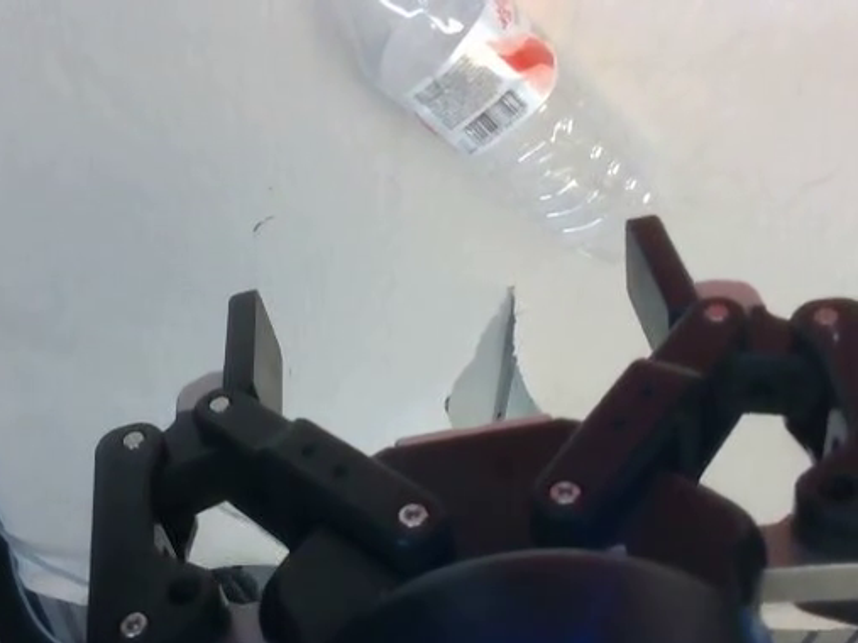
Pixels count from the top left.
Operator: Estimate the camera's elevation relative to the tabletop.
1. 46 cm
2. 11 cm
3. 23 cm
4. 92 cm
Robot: 1
